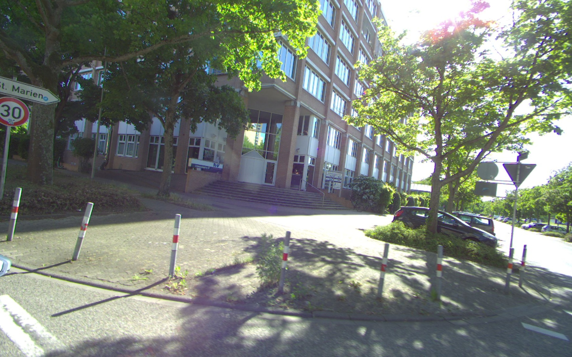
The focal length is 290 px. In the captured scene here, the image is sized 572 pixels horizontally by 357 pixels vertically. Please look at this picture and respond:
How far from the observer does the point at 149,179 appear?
2221cm

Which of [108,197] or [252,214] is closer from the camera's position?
[108,197]

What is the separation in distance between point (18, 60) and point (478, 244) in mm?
14558

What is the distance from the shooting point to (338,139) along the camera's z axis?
103 ft

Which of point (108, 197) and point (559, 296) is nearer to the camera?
point (559, 296)

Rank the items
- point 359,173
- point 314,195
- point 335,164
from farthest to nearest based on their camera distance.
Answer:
point 359,173 > point 335,164 > point 314,195

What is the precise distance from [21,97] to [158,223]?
385 centimetres

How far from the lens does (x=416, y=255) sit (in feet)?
28.2

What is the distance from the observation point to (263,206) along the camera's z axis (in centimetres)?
1634

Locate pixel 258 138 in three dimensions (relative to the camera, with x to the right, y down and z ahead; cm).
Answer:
(-268, -427, 2698)

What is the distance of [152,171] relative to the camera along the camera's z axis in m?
23.8

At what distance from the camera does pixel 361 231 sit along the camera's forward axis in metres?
11.9

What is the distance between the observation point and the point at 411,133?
13.3 meters

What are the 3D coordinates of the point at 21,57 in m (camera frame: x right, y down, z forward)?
(-6.94, -3.25, 7.68)

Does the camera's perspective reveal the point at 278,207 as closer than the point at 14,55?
No

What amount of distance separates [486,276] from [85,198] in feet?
33.9

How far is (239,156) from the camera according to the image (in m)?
22.0

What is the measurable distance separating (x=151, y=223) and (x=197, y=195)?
1077cm

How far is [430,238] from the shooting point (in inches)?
406

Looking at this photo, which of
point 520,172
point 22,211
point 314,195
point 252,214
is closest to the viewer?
point 22,211

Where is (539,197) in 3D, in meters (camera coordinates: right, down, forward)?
(41.63, 1.82, 48.57)

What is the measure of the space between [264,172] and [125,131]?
49.2ft

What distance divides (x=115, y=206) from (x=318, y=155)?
68.0ft
